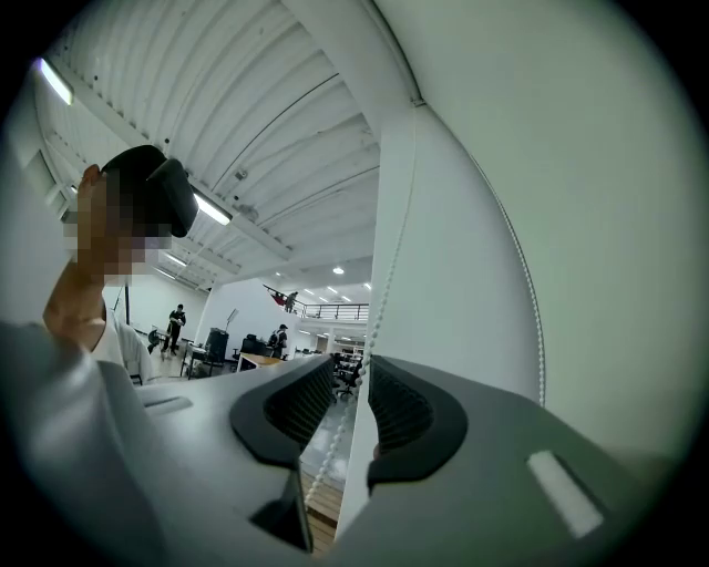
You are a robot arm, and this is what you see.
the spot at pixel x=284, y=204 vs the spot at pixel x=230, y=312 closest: spot at pixel x=284, y=204
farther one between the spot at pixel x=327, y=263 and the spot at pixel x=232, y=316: spot at pixel x=232, y=316
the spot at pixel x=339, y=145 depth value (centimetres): 102
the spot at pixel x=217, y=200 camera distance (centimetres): 149
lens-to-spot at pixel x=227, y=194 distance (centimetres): 147
